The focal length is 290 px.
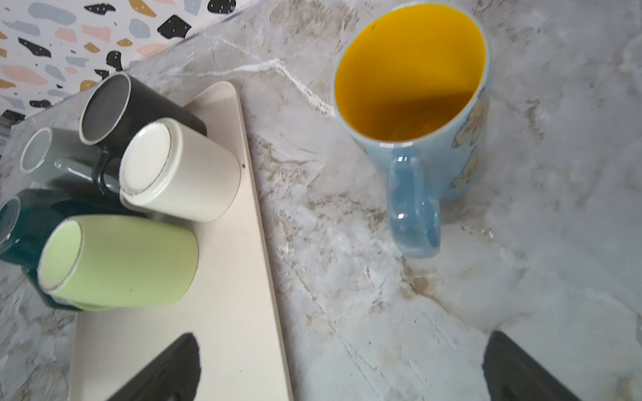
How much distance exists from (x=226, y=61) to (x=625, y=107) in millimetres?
434

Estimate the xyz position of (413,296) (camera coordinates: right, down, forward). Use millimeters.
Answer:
(72, 69, 225)

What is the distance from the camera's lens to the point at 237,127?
0.361 meters

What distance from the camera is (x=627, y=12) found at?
0.202m

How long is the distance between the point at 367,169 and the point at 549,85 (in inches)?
6.31

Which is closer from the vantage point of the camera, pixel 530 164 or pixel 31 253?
pixel 530 164

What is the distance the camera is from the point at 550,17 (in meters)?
0.226

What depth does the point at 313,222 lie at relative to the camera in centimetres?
28.2

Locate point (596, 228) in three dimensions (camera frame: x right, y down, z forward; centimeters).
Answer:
(18.4, 1.7, 18.3)

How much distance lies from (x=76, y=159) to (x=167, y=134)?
14.3cm

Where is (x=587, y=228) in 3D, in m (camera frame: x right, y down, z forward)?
(0.179, 0.018, 0.185)

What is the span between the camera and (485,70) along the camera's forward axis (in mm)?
126

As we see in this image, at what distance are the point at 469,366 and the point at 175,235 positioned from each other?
0.289m

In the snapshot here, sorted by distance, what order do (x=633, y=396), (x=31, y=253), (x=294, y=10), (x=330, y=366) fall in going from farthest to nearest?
(x=294, y=10), (x=31, y=253), (x=330, y=366), (x=633, y=396)

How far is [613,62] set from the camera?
0.650ft

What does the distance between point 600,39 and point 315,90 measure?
0.836ft

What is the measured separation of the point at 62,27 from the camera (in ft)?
1.631

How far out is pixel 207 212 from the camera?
0.320 m

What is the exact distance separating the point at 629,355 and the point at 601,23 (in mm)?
224

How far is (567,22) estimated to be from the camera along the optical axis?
0.220m

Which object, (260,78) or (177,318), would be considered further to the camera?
(260,78)

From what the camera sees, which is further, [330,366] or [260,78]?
[260,78]

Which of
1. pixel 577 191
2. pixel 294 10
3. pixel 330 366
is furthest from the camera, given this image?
pixel 294 10
